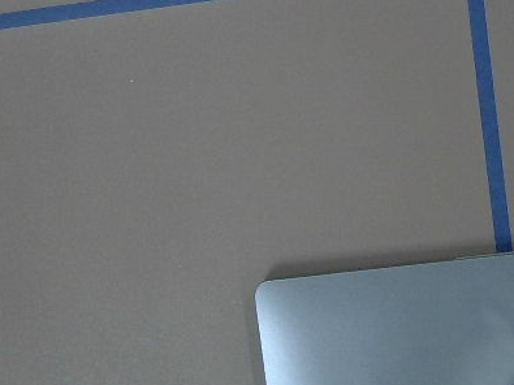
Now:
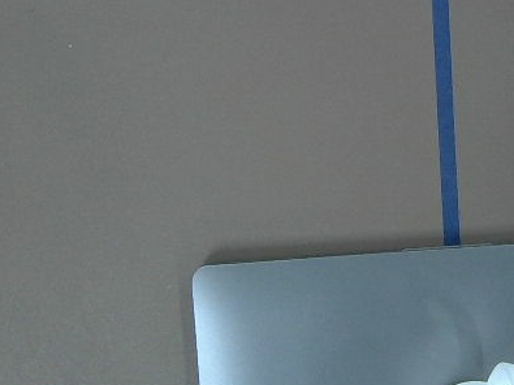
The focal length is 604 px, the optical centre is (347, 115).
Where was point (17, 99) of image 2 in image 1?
[86, 133]
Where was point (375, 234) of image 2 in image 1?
[427, 244]
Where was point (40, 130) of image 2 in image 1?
[109, 161]
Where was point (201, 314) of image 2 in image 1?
[265, 327]
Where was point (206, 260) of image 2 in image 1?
[267, 276]
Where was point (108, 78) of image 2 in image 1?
[167, 109]
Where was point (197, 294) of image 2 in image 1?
[260, 309]
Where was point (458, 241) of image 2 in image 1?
[510, 247]
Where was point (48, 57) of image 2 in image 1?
[112, 93]
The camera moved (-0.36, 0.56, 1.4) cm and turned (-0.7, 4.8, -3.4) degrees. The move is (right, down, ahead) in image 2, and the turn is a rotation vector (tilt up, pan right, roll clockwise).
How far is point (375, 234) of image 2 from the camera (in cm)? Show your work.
In image 1: (427, 244)
Lens distortion: small
Corrected for the turn = (427, 244) rotated by (0.7, -4.8, 3.4) degrees = (368, 238)
Disparity in x = 368 − 375 = -7 px, too small to triangulate
Estimated depth ≈ 36.9 cm
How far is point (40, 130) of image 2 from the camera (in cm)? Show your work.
In image 1: (109, 161)
Lens distortion: small
Corrected for the turn = (109, 161) rotated by (0.7, -4.8, 3.4) degrees = (46, 139)
Disparity in y = 139 − 130 = 9 px, too small to triangulate
Estimated depth ≈ 36.5 cm
